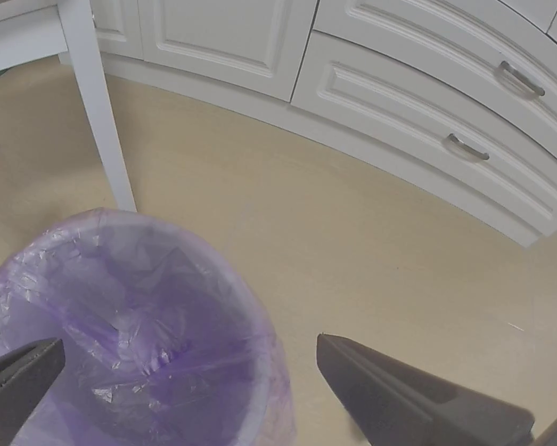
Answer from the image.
pixel (x=252, y=371) camera distance - 18.1 centimetres.
range to pixel (x=5, y=294) - 14.1 centimetres.
viewer distance to pixel (x=395, y=291) - 54.0 centimetres.
pixel (x=131, y=16) depth value - 49.3 centimetres.
pixel (x=7, y=39) distance from pixel (x=131, y=16) - 54.3 centimetres.
pixel (x=235, y=392) distance to camera - 17.8 centimetres.
pixel (x=7, y=39) vs pixel (x=185, y=218) closest - Pixel (x=7, y=39).
